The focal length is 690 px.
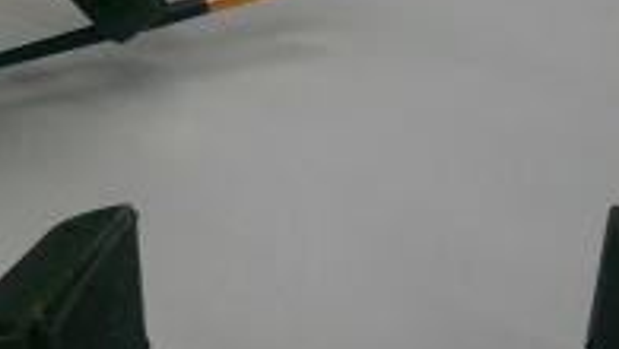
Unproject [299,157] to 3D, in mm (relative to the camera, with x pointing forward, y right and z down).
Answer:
(233, -3, -5)

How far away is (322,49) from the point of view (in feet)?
0.93

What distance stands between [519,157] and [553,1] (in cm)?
10.1

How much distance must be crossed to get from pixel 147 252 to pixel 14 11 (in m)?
0.19

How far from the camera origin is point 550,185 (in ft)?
0.69

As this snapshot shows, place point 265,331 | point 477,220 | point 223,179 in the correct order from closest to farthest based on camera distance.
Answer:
point 265,331 < point 477,220 < point 223,179

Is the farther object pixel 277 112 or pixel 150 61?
pixel 150 61

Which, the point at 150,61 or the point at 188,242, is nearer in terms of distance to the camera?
the point at 188,242

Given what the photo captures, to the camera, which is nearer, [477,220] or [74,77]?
[477,220]

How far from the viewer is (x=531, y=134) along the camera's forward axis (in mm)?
228

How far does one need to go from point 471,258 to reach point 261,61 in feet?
0.43

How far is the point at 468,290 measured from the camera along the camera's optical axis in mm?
182

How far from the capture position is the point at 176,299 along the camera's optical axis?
0.630ft

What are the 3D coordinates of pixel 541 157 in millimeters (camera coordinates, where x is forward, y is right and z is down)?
(218, 73, -5)

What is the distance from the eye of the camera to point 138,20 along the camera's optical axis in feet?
0.87

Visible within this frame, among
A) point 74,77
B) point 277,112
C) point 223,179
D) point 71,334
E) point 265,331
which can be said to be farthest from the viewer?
point 74,77

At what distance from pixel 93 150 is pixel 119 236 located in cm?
16.8

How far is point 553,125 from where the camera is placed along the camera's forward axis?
23.0 centimetres

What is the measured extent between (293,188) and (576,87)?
106 mm

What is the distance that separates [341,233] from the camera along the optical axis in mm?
204

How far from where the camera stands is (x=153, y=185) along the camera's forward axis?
231 millimetres

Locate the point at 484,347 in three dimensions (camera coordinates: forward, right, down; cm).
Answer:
(16.9, 4.4, 4.3)

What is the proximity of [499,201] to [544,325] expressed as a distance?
0.05 metres
